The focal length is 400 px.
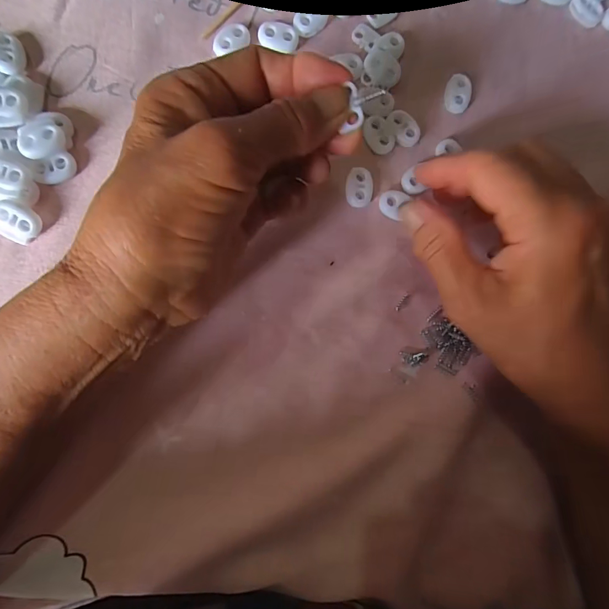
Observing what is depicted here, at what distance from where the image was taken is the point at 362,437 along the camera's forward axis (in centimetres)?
21.7

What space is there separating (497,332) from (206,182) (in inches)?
5.61

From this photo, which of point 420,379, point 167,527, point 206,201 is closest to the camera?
point 206,201

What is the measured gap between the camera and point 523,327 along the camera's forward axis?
0.175 meters

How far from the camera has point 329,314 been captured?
0.225 meters

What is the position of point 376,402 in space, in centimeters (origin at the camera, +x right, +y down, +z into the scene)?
(4.0, 5.5, 22.3)

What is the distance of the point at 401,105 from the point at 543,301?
14.2 cm

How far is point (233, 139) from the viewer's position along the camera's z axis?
0.128 meters

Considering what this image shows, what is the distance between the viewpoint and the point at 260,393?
0.711 feet

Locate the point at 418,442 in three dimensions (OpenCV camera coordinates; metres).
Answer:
(0.062, 0.075, 0.215)

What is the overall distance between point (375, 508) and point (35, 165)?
0.249 metres

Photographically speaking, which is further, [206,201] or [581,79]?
[581,79]

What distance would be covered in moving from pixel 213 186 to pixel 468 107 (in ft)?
0.614

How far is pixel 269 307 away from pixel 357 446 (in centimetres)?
9.0

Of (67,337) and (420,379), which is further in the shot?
(420,379)

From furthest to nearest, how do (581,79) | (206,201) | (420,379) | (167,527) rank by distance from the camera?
1. (581,79)
2. (420,379)
3. (167,527)
4. (206,201)

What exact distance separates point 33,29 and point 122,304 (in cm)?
18.4

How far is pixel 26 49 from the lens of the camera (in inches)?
8.24

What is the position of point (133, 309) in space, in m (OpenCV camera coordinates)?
(-0.060, 0.002, 0.139)

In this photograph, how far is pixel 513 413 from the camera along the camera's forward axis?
0.746 feet

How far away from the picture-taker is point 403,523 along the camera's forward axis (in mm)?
208

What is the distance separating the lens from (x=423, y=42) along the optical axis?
23.9cm
